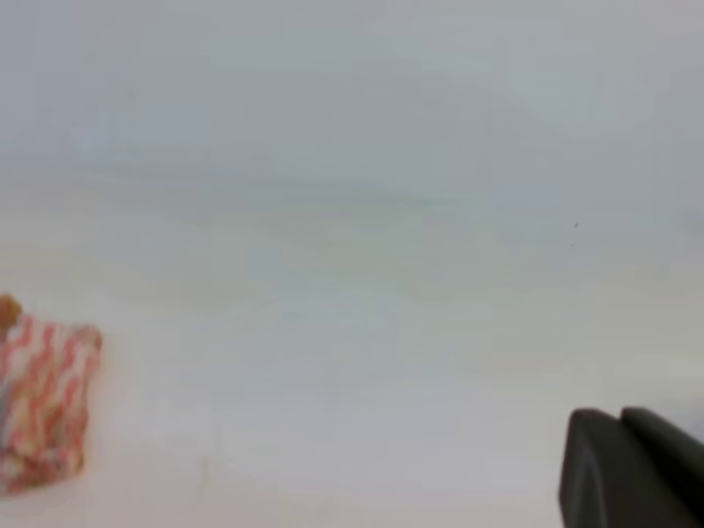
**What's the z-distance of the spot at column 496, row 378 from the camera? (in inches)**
Maybe 14.9 inches.

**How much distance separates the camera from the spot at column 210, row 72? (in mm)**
I'd say 560 millimeters.

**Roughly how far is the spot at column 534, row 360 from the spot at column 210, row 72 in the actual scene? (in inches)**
It comes to 13.9 inches.

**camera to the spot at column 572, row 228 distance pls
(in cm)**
It's about 57.6 centimeters away.

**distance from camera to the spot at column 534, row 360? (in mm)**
399 millimeters from the camera.

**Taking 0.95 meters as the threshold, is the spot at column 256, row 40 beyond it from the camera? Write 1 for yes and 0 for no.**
0

